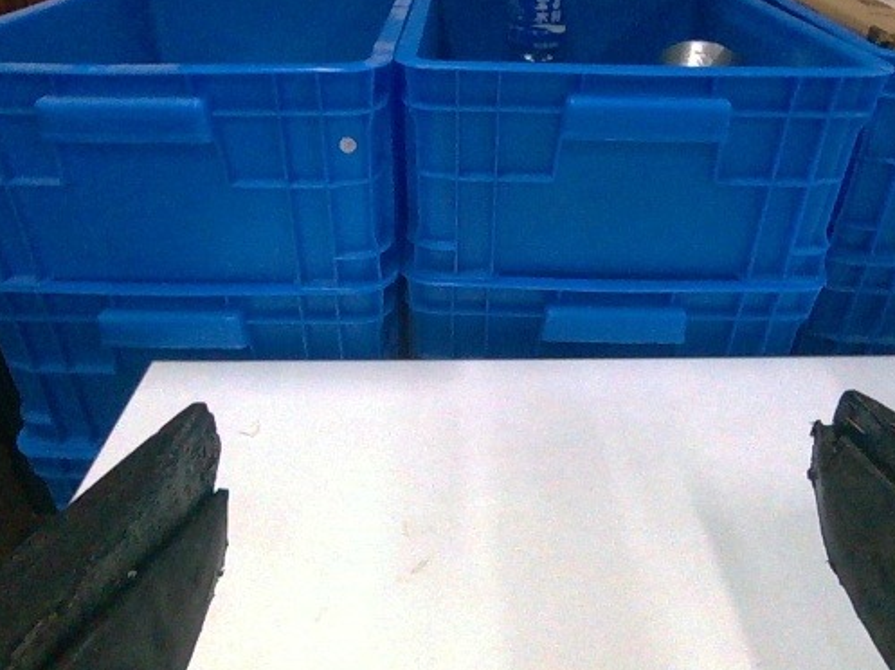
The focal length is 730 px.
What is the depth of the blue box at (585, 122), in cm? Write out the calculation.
True size ≈ 29.5 cm
Edge pixels: (407, 122), (865, 122)
Apparent size = 865 - 407 = 458 px
Distance from the camera = focal length · true size / apparent size = 730 · 29.5 / 458 = 47.0 cm
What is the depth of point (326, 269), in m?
0.50
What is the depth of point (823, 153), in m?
0.48
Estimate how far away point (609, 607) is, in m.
0.35
